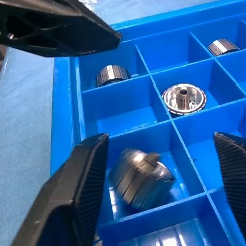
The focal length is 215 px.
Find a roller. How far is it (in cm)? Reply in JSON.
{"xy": [140, 172], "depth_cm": 12.4}
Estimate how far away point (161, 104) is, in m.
0.16
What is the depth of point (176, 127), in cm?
15.1
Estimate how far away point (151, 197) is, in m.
0.13
